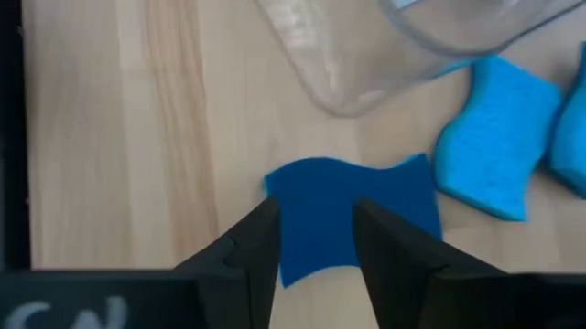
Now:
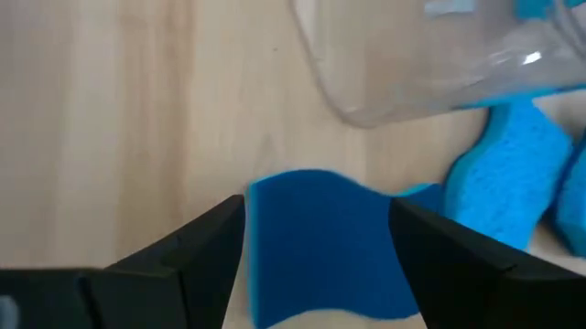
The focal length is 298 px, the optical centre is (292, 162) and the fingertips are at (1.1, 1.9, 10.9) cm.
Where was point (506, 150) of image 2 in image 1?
[490, 110]
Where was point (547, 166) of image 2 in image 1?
[536, 119]
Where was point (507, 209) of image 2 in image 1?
[497, 165]
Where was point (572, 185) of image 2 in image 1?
[562, 132]
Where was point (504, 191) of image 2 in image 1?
[493, 149]
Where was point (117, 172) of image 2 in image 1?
[164, 185]
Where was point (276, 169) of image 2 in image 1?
[283, 161]
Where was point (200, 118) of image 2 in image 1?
[218, 133]
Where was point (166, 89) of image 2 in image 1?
[189, 116]
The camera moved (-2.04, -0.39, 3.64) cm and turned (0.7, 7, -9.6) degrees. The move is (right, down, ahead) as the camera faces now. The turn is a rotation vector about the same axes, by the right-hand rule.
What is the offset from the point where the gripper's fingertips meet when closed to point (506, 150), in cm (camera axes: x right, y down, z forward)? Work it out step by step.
Same point in image 1: (490, 110)
Lens distortion: small
Corrected for the turn = (490, 110) rotated by (-0.7, -7, 9.6) degrees = (446, 146)
Disparity in x = 446 - 506 = -60 px
Pixels from centre = 446 - 292 = 154 px
Depth = (focal length * move right - pixels from centre * move ahead) / disparity = (298 * (-2.04) - 154 * 3.64) / (-60) = (-607.92 - 560.56) / (-60) = -1168.48 / (-60) = 19.5 cm
Right of the camera ≈ 14.2 cm
Down from the camera ≈ -0.8 cm
From the fingertips = (right, down, depth) - fingertips = (14.2, -0.8, 19.5) - (1.1, 1.9, 10.9) = (13.1, -2.7, 8.6) cm
Between the fingers? no
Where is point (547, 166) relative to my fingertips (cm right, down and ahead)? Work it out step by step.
Same point in image 1: (536, 119)
Lens distortion: small
Corrected for the turn = (536, 119) rotated by (-0.7, -7, 9.6) degrees = (483, 161)
Disparity in x = 483 - 547 = -64 px
Pixels from centre = 483 - 292 = 191 px
Depth = (focal length * move right - pixels from centre * move ahead) / disparity = (298 * (-2.04) - 191 * 3.64) / (-64) = (-607.92 - 695.24) / (-64) = -1303.16 / (-64) = 20.4 cm
Right of the camera ≈ 17.7 cm
Down from the camera ≈ 0.3 cm
From the fingertips = (right, down, depth) - fingertips = (17.7, 0.3, 20.4) - (1.1, 1.9, 10.9) = (16.6, -1.6, 9.5) cm
Between the fingers? no
